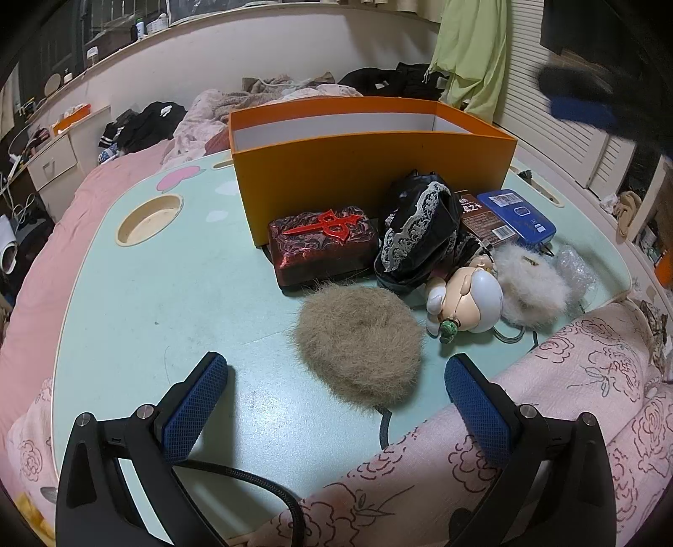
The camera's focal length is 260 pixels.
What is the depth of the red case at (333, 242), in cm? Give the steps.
True span ≈ 6.3 cm
Edge pixels: (271, 257), (377, 232)
Apparent span = √((377 − 271)² + (257 − 232)²) = 109 px
Depth = focal length × true span ÷ apparent span = 260 × 6.3 ÷ 109 = 15.0 cm
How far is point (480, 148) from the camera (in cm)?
17.0
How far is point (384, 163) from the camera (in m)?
0.157
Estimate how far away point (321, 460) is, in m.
0.100
